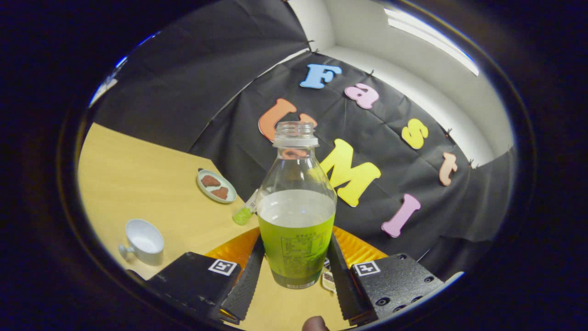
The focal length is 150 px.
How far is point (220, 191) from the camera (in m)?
0.626
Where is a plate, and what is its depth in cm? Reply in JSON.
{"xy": [231, 194], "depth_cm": 67.6}
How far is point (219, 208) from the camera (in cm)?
54.0
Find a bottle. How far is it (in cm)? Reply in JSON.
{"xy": [296, 196], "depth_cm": 10.4}
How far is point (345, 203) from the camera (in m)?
0.716
